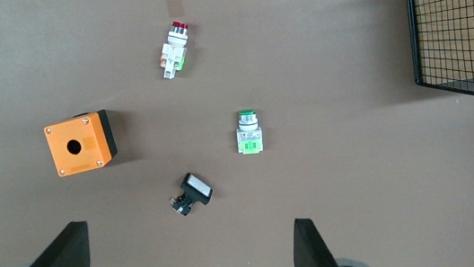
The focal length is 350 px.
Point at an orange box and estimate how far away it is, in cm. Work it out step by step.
Position in the image: (82, 142)
Edge pixels: (51, 152), (112, 134)
Size in the image = sqrt((112 - 51)^2 + (152 - 134)^2) = 64 px
Actual size ≈ 9.0 cm
Depth = focal length * actual size / size in the image = 350 * 9.0 / 64 = 49.2 cm
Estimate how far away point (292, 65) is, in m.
0.536
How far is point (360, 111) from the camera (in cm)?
54.1
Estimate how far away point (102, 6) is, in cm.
53.3
